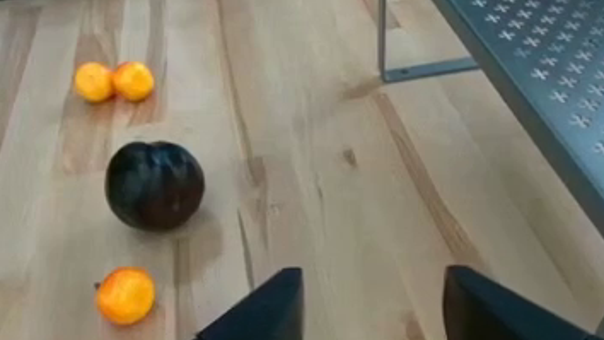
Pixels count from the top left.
What is the distance between the camera and point (260, 144)? I need it in inches. Number only.
16.8
Tell me how far into the scene point (546, 234) sits, measured from the camera. I need it in inches. Number only.
13.2
How far is point (476, 74) from me, looking through this camera? I need it in inches. Number only.
18.4
Point (190, 110) — depth? I need it in inches. Number only.
18.4
Find the distance between point (33, 315) and the camera. I need it in inches. Number only.
12.9
